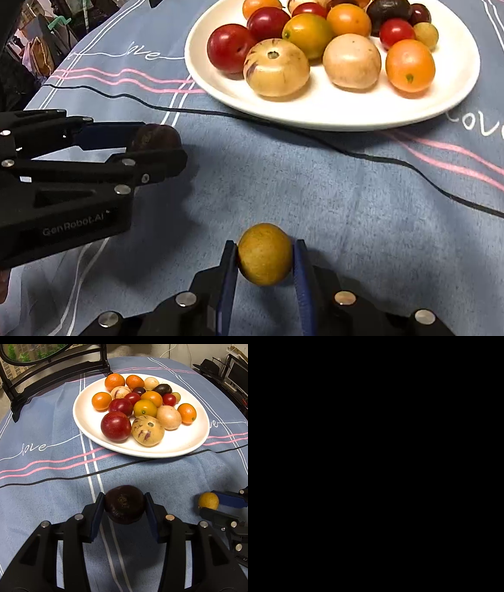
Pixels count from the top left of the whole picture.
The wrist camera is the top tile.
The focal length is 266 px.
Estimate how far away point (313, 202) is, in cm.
15.0
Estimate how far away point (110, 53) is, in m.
0.314
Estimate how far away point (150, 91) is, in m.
0.237
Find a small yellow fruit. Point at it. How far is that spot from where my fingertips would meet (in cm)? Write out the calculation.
Where the fingertips would meet: pixel (268, 254), depth: about 12.9 cm
Small yellow fruit: pixel (264, 254), depth: about 11.0 cm
Ahead = object depth - fingertip depth = 11.0 - 12.9 = -1.9 cm
Right of the fingertips: about -0.2 cm
Down from the fingertips: about -0.5 cm
Straight-line distance = sqrt(ahead^2 + right^2 + down^2) = sqrt((-1.9)^2 + (-0.2)^2 + (-0.5)^2) = 2.0 cm
